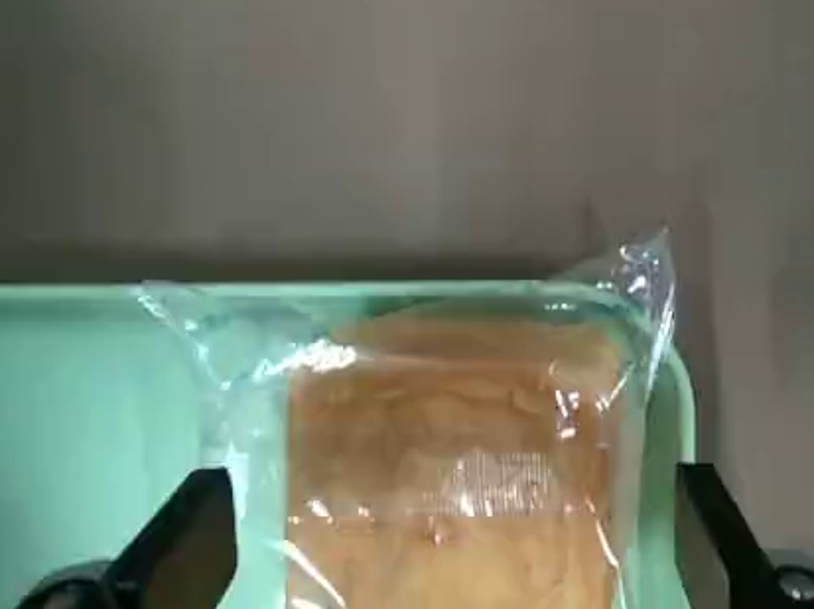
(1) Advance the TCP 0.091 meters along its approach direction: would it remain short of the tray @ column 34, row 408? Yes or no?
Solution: No.
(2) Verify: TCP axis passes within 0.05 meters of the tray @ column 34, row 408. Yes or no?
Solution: No.
